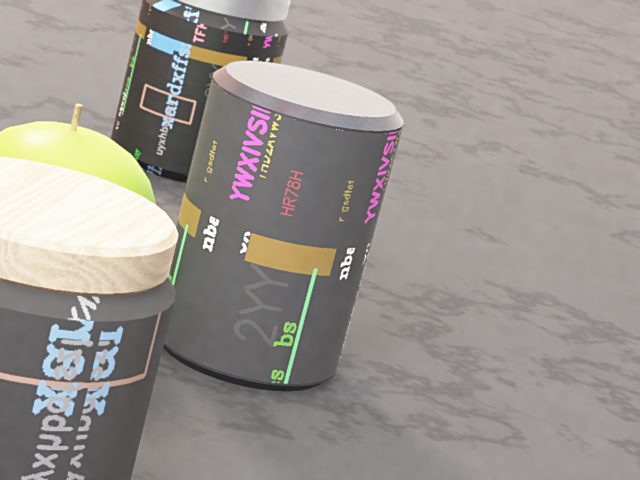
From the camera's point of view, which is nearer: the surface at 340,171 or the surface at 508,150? the surface at 340,171
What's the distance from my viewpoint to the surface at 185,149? 40.0 inches
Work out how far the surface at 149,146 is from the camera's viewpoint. 40.2 inches
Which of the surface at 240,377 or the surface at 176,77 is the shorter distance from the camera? the surface at 240,377
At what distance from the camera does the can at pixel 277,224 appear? 29.8 inches
